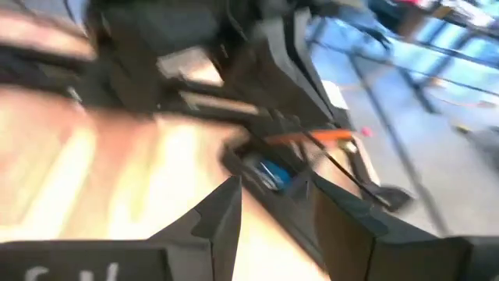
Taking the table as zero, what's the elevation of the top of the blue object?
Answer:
Its top is 32 mm up.
